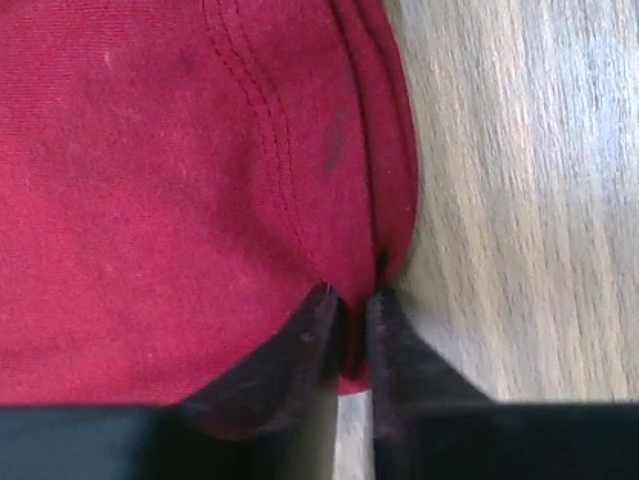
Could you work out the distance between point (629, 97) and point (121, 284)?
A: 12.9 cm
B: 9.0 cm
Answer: A
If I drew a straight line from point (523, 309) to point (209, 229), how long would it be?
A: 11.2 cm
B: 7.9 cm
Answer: B
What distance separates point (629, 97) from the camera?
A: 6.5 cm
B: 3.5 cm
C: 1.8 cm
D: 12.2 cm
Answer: D
